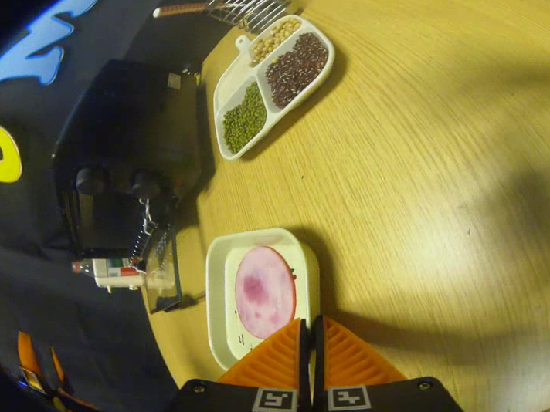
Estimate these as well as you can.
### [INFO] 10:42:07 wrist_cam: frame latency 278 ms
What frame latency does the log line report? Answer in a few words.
278 ms

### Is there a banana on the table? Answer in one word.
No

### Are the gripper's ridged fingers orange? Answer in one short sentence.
Yes, the ridged fingers are orange.

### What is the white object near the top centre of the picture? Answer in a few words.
A divided tray of beans

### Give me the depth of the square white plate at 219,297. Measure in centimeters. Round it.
22 cm

